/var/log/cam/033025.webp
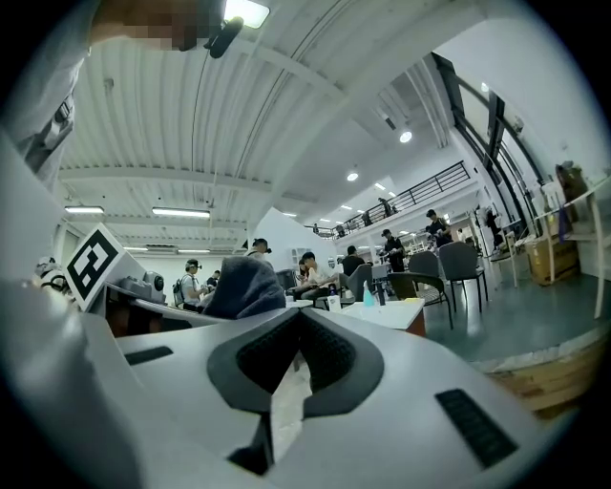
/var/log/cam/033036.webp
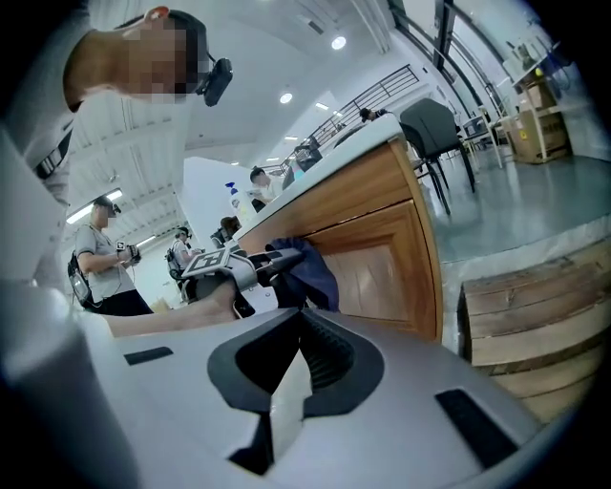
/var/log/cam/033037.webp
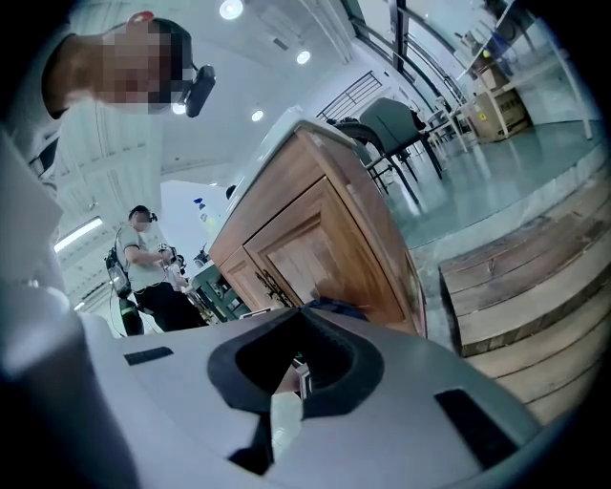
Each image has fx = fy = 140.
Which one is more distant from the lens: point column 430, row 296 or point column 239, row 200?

point column 430, row 296

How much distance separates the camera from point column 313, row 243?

around 0.25m

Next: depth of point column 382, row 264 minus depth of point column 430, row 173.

around -0.99m

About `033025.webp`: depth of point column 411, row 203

around 5.16m

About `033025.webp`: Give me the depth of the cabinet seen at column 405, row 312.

around 0.70m

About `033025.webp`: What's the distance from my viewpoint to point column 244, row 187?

around 2.38m

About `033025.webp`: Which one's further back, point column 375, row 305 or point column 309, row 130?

point column 309, row 130

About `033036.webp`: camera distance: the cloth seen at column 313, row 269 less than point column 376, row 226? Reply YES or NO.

NO

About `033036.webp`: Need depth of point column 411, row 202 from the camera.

around 0.15m

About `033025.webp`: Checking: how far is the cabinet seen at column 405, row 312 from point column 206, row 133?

around 2.66m

